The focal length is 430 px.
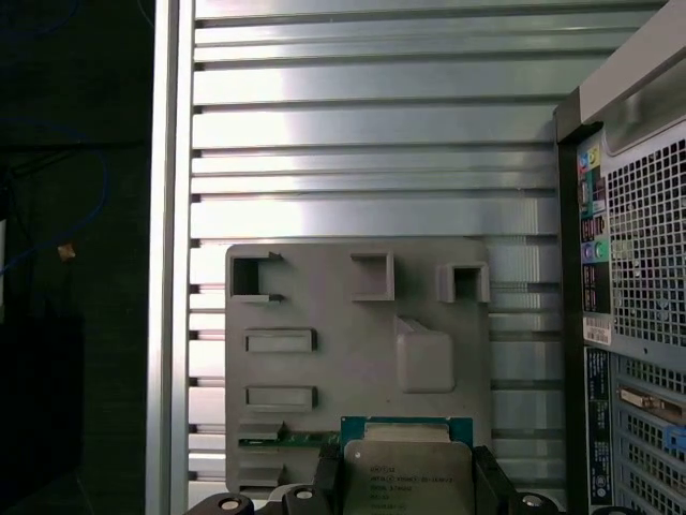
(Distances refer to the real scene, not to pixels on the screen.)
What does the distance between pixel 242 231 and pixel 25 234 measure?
120.7cm

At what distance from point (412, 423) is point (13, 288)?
4.796ft

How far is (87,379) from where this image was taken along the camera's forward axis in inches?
46.96

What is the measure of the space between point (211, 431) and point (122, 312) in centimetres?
98.8

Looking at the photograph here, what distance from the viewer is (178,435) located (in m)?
0.361

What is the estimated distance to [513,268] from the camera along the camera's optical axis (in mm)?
350

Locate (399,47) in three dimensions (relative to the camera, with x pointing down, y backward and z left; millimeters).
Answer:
(-186, -364, -48)

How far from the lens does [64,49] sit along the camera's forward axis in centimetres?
125.7

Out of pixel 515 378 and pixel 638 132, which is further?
pixel 515 378

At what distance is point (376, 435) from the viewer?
12.9 cm

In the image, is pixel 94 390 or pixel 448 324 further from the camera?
pixel 94 390

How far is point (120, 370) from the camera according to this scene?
1.189 meters

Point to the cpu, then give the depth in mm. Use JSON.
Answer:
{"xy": [406, 464], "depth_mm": 125}

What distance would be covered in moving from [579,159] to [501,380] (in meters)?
0.187

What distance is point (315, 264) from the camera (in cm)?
35.4

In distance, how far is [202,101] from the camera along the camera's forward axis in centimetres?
37.3

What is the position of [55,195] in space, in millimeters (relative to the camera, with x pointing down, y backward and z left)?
(-196, -1228, 845)

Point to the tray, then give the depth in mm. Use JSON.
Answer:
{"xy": [355, 355], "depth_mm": 347}

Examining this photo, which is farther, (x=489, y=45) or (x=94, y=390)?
(x=94, y=390)
